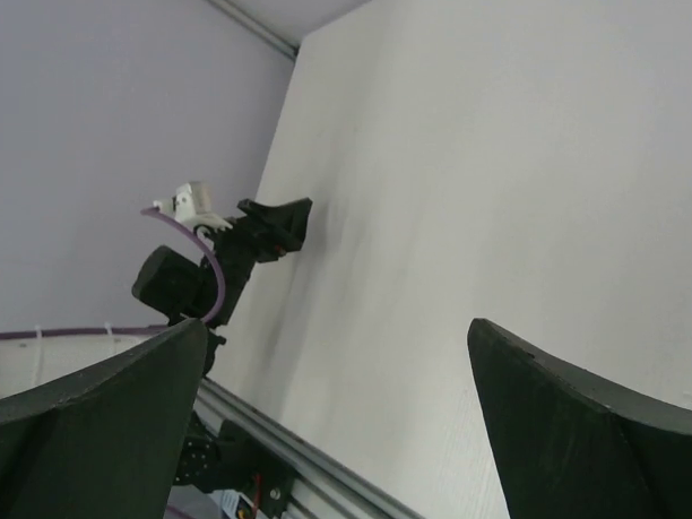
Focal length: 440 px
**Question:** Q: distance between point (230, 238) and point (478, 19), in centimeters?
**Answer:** 42.0

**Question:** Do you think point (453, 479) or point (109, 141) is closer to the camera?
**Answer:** point (453, 479)

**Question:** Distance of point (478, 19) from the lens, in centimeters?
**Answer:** 55.5

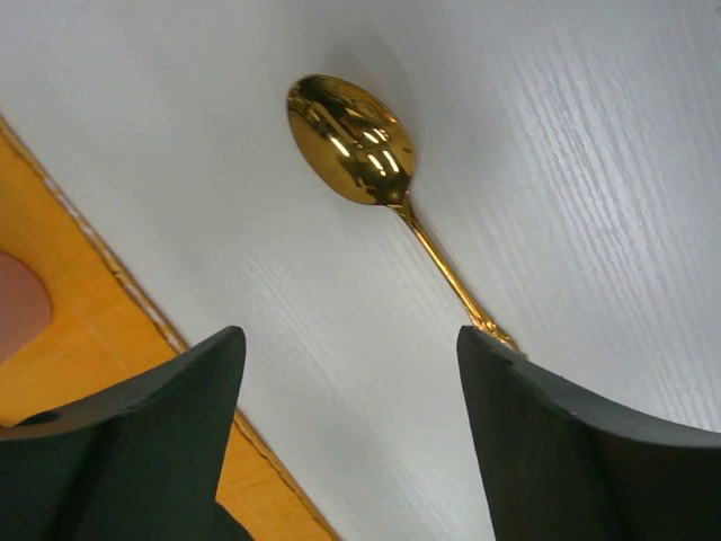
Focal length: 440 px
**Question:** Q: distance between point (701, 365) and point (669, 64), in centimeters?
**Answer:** 14.0

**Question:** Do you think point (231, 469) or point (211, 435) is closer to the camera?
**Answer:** point (211, 435)

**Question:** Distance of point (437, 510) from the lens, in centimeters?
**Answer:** 28.8

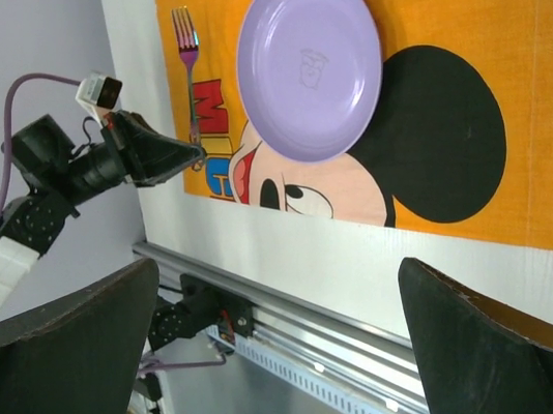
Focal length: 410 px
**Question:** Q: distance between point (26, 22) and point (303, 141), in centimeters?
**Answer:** 59.8

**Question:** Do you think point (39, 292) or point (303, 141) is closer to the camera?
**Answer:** point (303, 141)

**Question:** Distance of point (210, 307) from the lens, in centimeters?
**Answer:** 69.3

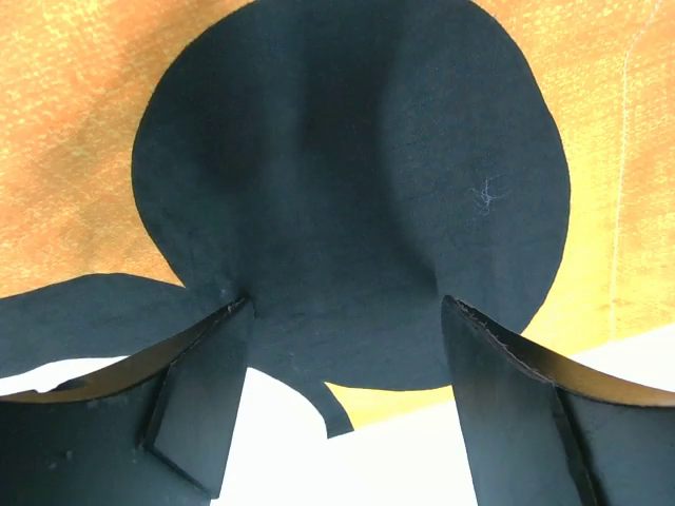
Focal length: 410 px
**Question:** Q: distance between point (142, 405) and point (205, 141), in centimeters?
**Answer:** 7.2

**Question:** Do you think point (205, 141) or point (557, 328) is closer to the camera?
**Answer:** point (205, 141)

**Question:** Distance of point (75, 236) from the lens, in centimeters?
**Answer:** 12.1

